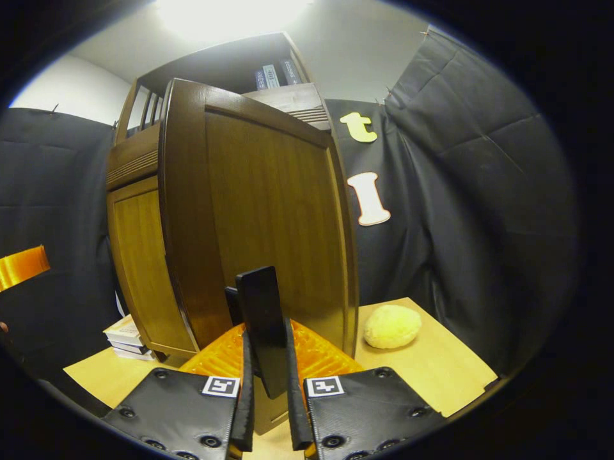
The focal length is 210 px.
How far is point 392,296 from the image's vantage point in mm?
1084

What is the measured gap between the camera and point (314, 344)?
10.0 centimetres

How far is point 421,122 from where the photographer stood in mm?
767

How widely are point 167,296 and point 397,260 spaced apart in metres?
1.08

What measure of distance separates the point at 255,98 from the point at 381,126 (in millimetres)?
1066

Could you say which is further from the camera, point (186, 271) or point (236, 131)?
point (236, 131)

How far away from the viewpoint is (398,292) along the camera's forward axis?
1083 millimetres

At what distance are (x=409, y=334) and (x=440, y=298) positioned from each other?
0.49 m

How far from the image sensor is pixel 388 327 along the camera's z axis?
1.562ft

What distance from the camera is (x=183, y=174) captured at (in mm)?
117

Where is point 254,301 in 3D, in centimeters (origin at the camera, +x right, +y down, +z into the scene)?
(-2.9, 4.7, 10.9)

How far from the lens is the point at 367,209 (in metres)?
1.04

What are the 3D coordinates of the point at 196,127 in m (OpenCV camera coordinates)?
(-0.080, -0.091, 0.123)

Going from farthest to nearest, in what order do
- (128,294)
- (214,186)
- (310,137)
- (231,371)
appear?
(128,294) → (310,137) → (214,186) → (231,371)

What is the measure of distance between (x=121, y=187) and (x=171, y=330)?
1.376 ft

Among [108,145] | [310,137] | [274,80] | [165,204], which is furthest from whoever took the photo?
[108,145]

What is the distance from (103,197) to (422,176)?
5.392ft

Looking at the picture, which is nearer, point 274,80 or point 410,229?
point 274,80

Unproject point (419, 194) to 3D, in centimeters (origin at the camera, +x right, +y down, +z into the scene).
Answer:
(58.3, -20.4, 93.7)

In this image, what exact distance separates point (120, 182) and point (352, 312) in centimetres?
59.5

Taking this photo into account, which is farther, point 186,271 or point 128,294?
point 128,294

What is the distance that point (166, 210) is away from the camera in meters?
0.11

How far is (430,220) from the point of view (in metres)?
0.86
